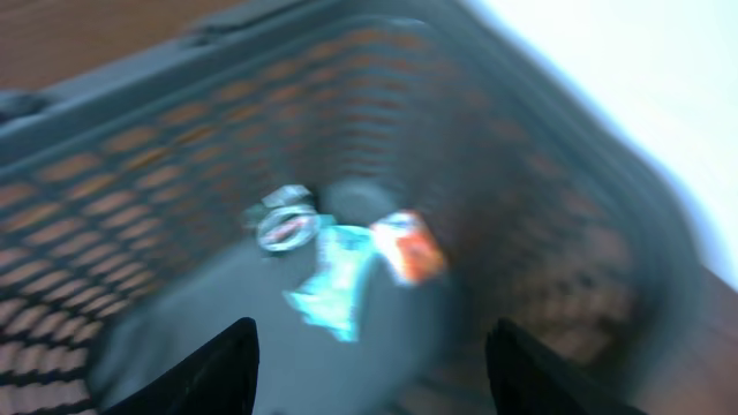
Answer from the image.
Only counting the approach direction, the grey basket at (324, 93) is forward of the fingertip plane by 25.8cm.
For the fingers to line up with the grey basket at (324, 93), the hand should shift 4.0cm to the left.
